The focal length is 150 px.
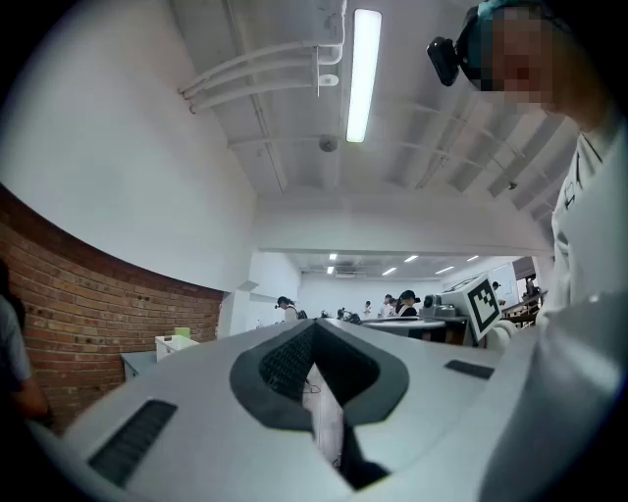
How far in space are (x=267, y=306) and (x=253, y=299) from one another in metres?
0.826

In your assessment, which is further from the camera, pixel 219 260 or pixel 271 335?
pixel 219 260

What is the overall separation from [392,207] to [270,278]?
9.697 ft

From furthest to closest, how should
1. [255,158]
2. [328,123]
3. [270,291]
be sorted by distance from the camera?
[270,291] > [255,158] > [328,123]

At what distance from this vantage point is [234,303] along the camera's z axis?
5.883ft

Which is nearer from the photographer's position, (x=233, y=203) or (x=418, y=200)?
(x=233, y=203)

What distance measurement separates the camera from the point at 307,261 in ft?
17.454

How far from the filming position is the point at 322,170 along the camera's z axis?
222.9cm

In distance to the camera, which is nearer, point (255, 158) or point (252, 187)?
point (255, 158)

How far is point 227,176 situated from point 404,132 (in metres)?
2.283

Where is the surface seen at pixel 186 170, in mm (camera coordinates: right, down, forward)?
(-1121, -704, 971)

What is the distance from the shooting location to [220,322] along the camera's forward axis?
1690mm

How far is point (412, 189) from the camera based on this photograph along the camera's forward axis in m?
2.518

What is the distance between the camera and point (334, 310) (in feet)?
17.294

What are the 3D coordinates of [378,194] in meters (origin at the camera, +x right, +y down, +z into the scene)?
(1.181, -1.012, 2.497)

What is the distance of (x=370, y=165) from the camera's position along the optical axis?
6.987 ft

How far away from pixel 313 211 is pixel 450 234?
2.579 metres

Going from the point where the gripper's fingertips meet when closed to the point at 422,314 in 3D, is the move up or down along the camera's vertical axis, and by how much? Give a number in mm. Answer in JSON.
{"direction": "down", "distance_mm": 41}

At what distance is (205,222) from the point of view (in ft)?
4.328

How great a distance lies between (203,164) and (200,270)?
3.530 feet

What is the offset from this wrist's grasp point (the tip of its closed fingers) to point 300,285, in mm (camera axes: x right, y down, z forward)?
(-524, 1371, 5552)

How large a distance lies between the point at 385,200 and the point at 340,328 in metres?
2.834

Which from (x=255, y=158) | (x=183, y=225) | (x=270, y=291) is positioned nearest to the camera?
(x=183, y=225)

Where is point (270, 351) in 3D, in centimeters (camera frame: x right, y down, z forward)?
(-2.2, 5.2, 6.4)

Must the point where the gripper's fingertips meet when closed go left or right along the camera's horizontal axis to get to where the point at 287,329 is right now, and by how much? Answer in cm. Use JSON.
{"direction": "left", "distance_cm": 2.5}

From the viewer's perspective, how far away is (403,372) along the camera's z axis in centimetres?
4.5

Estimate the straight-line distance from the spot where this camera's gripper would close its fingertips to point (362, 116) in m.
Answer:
1.665
